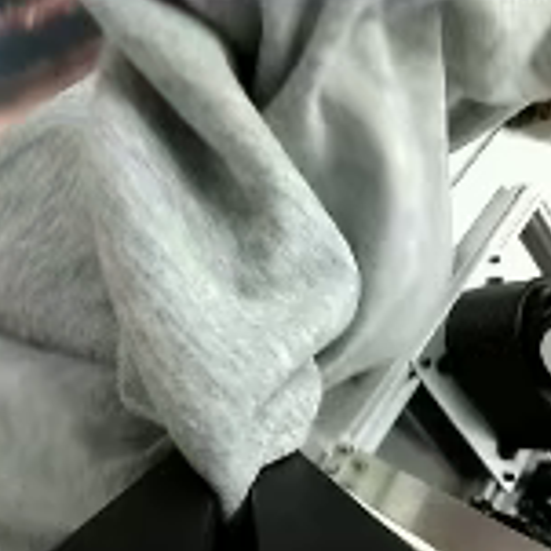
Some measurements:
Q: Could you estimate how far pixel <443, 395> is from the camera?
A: About 69.5 cm.
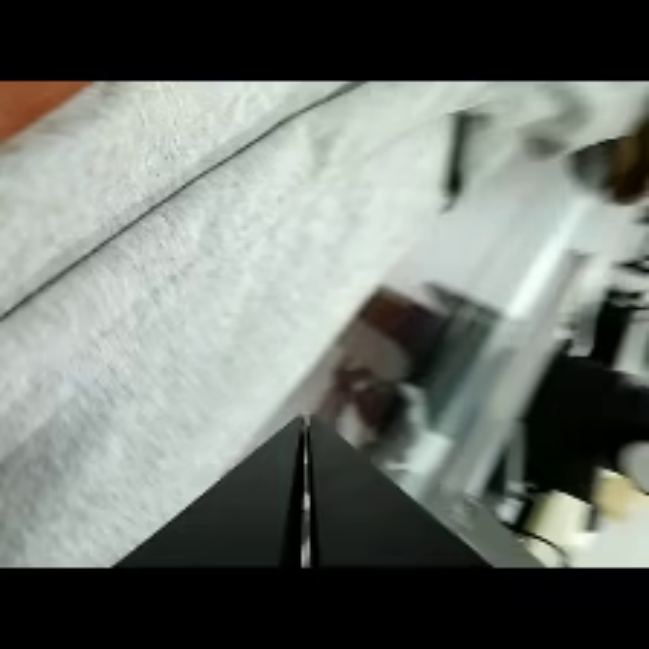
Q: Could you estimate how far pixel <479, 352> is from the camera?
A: About 54.4 cm.
